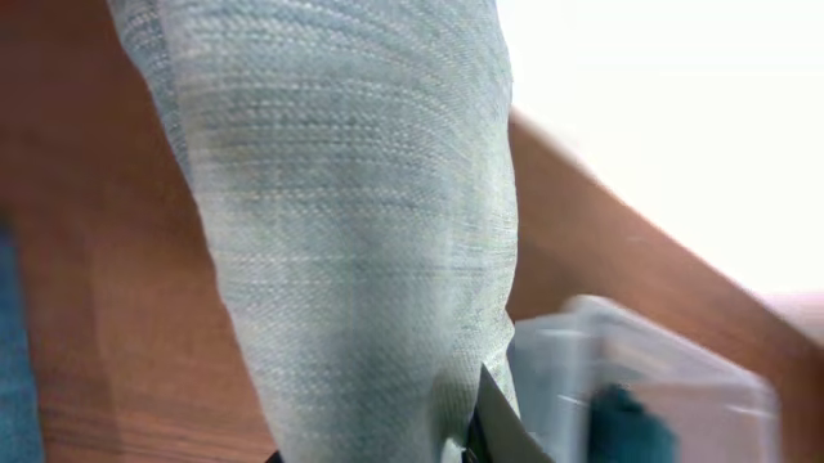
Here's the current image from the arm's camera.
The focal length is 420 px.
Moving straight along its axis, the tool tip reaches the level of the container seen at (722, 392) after 22.4 centimetres.
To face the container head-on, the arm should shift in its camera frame down.
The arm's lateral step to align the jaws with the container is 30.3 centimetres to the right.
